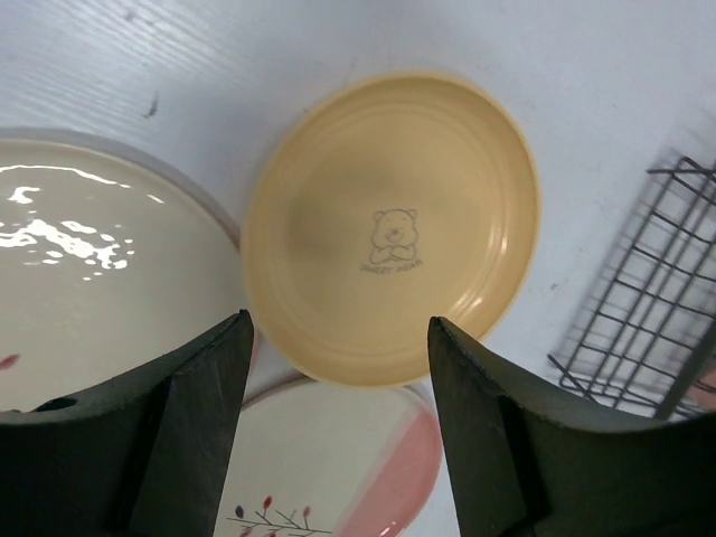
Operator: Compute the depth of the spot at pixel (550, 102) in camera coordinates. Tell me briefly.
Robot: 29.8cm from the camera.
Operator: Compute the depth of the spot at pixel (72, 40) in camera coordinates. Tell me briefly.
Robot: Approximately 19.8cm.
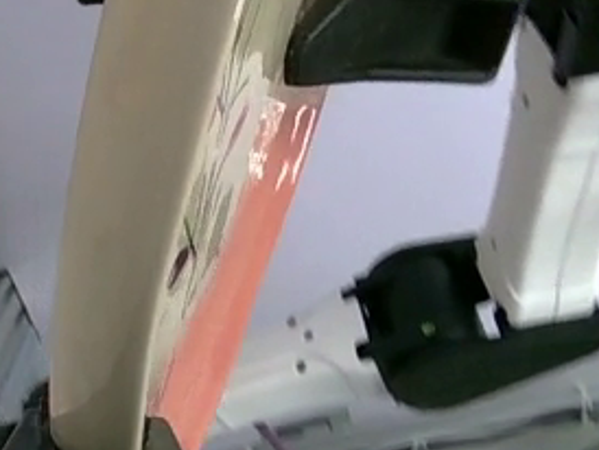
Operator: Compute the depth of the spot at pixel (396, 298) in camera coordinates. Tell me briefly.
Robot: 55.3cm from the camera.
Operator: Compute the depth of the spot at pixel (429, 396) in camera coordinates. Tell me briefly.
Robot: Approximately 54.7cm.
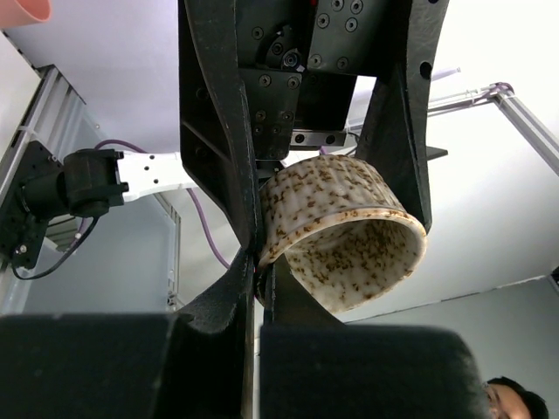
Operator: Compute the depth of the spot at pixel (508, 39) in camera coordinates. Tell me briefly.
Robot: 78.7cm from the camera.
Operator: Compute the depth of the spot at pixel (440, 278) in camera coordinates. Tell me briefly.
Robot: Approximately 184.2cm.
